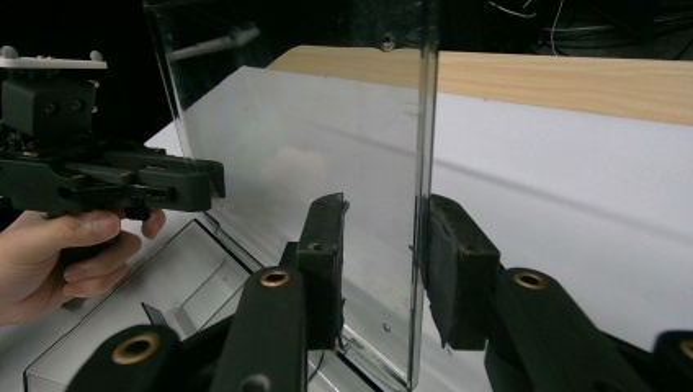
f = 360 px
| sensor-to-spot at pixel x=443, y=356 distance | 17 cm |
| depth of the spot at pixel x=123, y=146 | 26 cm |
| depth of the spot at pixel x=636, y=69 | 27 cm |
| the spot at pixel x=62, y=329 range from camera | 29 cm |
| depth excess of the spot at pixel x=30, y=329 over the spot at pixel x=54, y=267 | 6 cm |
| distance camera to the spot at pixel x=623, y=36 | 134 cm |
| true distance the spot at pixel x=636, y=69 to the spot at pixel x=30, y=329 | 54 cm |
